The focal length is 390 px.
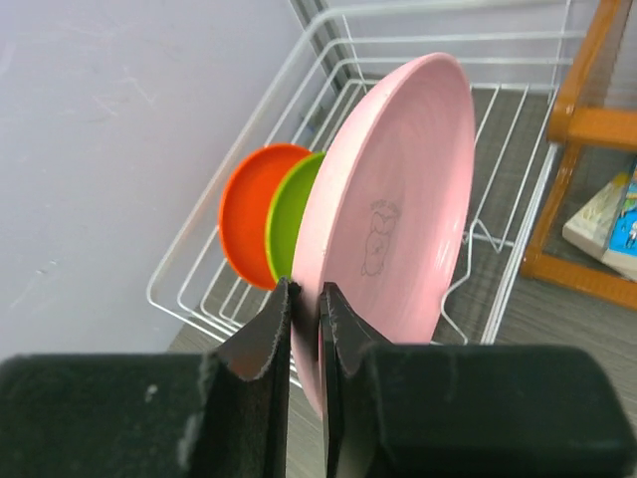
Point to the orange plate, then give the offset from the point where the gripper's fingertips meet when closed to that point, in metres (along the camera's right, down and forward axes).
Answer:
(249, 224), offset (-0.066, -0.035, 0.239)

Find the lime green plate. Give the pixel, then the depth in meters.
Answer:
(294, 214), 0.347 meters

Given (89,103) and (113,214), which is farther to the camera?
(113,214)

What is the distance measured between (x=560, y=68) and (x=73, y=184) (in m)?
0.495

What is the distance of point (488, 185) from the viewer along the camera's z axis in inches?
15.85

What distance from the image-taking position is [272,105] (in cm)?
50.2

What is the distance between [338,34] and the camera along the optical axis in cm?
50.5

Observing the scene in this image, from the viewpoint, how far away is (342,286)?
17.9cm

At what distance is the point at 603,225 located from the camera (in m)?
0.306

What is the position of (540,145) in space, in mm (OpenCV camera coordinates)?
(228, -98, 399)

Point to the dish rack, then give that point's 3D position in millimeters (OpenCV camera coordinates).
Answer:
(200, 269), at (-153, 36, 502)

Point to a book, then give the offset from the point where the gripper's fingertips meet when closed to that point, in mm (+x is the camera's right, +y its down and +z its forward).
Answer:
(607, 224), offset (231, -31, 156)

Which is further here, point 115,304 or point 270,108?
point 270,108

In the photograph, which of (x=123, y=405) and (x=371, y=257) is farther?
(x=371, y=257)

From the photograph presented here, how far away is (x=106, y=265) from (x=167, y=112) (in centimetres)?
17.5

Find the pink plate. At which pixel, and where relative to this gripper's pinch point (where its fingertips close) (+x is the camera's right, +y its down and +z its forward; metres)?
(387, 228), offset (0.041, -0.025, 0.066)

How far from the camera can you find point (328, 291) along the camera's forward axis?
12.7cm

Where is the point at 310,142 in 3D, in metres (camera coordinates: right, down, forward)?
(-0.013, -0.136, 0.542)

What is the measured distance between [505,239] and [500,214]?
30 mm

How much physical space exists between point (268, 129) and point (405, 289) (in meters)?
0.338

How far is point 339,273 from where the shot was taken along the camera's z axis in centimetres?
17.5

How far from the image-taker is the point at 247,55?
0.456 metres
